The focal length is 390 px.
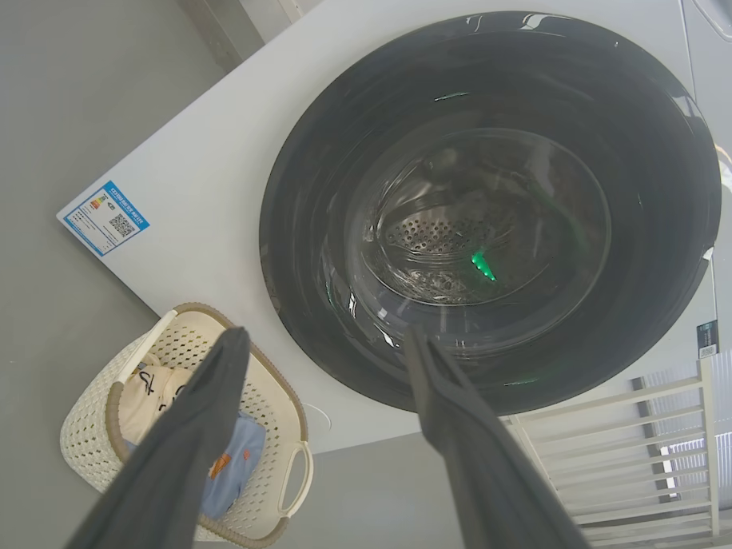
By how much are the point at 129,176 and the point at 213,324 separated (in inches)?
8.47

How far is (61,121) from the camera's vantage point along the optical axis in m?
0.555

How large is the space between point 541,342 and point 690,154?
0.852 feet

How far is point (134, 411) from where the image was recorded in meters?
0.427

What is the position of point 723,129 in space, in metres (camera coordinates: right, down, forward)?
(0.337, -0.136, 0.378)

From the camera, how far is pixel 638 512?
6.730ft

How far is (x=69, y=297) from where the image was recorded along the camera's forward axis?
0.476 m

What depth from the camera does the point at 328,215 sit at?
43.4 cm

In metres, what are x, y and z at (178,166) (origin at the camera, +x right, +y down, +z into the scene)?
(-0.208, -0.120, 0.420)

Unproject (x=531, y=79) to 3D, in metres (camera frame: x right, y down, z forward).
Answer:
(0.147, -0.174, 0.356)

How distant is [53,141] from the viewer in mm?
531

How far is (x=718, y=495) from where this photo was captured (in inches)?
76.27

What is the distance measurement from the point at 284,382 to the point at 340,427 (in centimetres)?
16.6

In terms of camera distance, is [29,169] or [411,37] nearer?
[411,37]

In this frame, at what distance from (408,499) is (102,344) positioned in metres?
0.955

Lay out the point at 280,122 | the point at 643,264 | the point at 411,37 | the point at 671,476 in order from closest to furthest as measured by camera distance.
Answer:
the point at 411,37, the point at 280,122, the point at 643,264, the point at 671,476

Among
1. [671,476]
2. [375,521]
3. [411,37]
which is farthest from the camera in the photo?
[671,476]

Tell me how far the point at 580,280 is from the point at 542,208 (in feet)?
0.345

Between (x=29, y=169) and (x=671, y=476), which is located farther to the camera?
(x=671, y=476)

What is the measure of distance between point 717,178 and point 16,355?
0.754 metres

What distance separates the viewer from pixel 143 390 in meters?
0.443

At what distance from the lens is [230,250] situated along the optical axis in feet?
1.581
